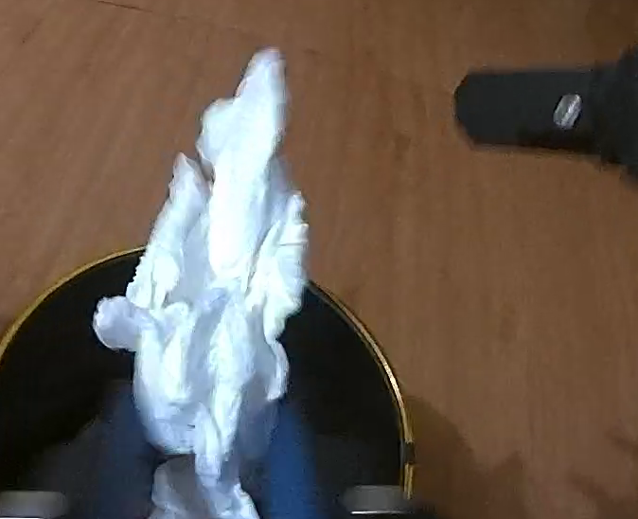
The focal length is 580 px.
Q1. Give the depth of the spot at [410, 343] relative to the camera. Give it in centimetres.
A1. Somewhere near 66.8 centimetres.

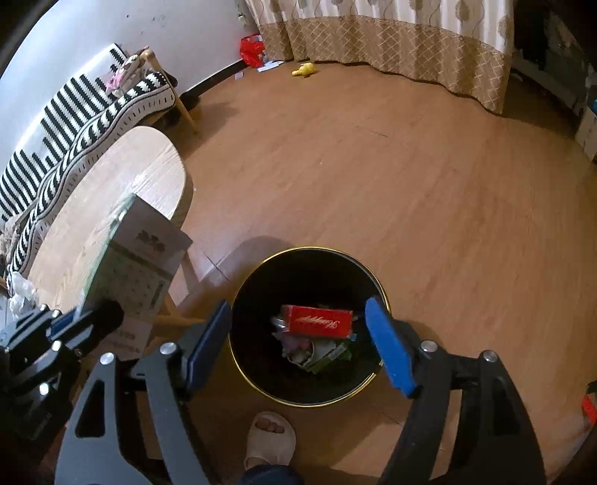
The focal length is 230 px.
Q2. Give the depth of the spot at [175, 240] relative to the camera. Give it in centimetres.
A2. Somewhere near 13.5 centimetres.

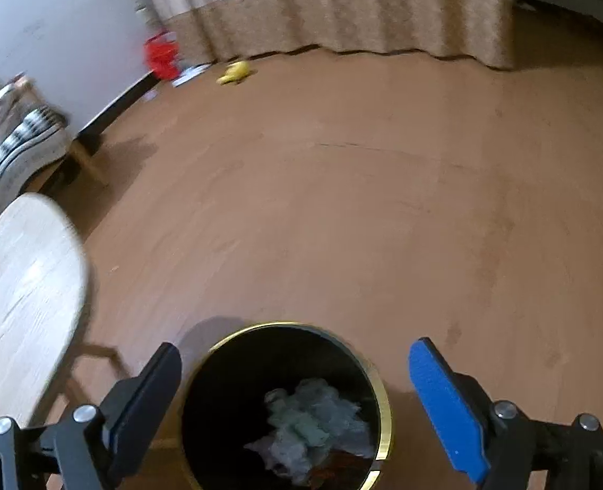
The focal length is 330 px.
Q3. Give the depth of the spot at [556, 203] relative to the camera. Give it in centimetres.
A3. Somewhere near 63.3 centimetres.

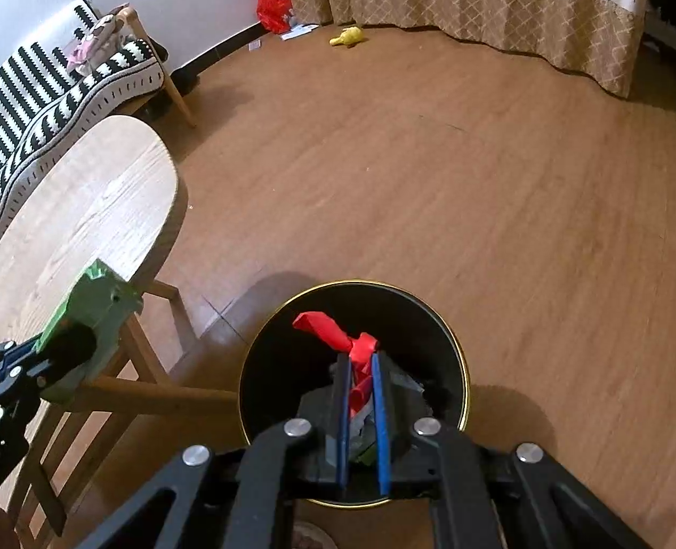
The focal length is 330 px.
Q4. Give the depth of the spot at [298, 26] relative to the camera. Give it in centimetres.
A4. Somewhere near 166.0 centimetres.

